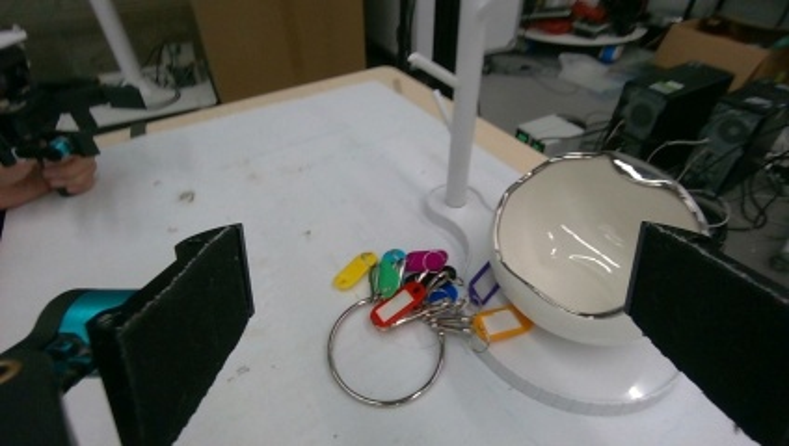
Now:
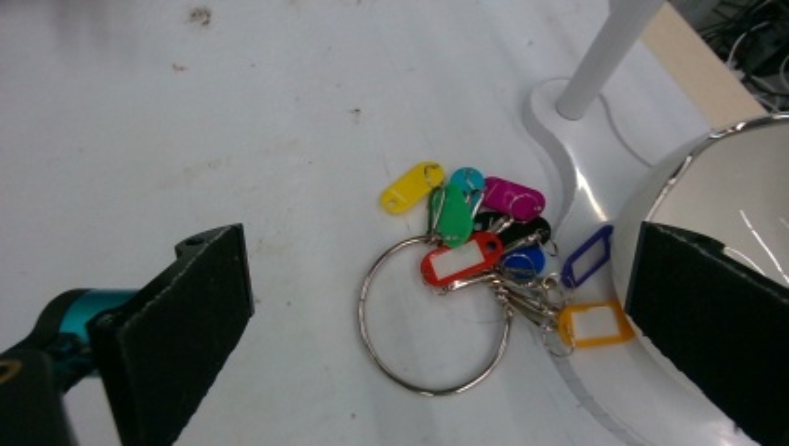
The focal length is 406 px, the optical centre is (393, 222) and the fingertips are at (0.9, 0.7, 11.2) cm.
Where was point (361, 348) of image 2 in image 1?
[335, 385]
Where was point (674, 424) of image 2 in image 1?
[582, 379]
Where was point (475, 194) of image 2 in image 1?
[400, 262]
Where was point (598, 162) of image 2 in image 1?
[479, 226]
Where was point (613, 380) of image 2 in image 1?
[525, 357]
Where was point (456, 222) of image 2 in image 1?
[389, 280]
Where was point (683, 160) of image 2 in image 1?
[503, 196]
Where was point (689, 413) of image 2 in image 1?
[588, 368]
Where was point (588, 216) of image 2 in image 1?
[481, 259]
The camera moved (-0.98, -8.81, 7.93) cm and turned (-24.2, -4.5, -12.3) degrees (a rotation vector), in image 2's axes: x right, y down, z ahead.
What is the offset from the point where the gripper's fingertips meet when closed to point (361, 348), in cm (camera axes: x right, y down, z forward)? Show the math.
Same point in image 1: (335, 385)
Lens distortion: small
Without the rotation = (335, 385) rotated by (24.2, 4.5, 12.3) degrees = (357, 195)
Disparity in y = 195 - 348 = -153 px
Pixels from centre = 195 - 222 = -27 px
Depth = (focal length · move down - pixels from centre · move ahead) / disparity = (406 · (-8.81) - (-27) · 7.93) / (-153) = (-3576.86 - (-214.11)) / (-153) = -3362.75 / (-153) = 22.0 cm
Right of the camera = (x - centre x) · depth / focal length = (361 - 393) · 22.0 / 406 = -1.7 cm
Down from the camera = (y - centre y) · depth / focal length = (348 - 222) · 22.0 / 406 = 6.8 cm
Offset = (right, down, depth) - fingertips = (-1.7, 6.8, 22.0) - (0.9, 0.7, 11.2) = (-2.6, 6.1, 10.8) cm
Would closing now pinch that exact spot? no
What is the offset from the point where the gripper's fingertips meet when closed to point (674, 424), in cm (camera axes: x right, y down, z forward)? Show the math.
Same point in image 1: (582, 379)
Lens distortion: small
Without the rotation = (582, 379) rotated by (24.2, 4.5, 12.3) degrees = (585, 241)
Disparity in y = 241 - 424 = -183 px
Pixels from centre = 241 - 222 = 19 px
Depth = (focal length · move down - pixels from centre · move ahead) / disparity = (406 · (-8.81) - 19 · 7.93) / (-183) = (-3576.86 - 150.67) / (-183) = -3727.53 / (-183) = 20.4 cm
Right of the camera ≈ 14.3 cm
Down from the camera ≈ 10.3 cm
Offset = (right, down, depth) - fingertips = (14.3, 10.3, 20.4) - (0.9, 0.7, 11.2) = (13.4, 9.6, 9.2) cm
Would closing now pinch that exact spot? no
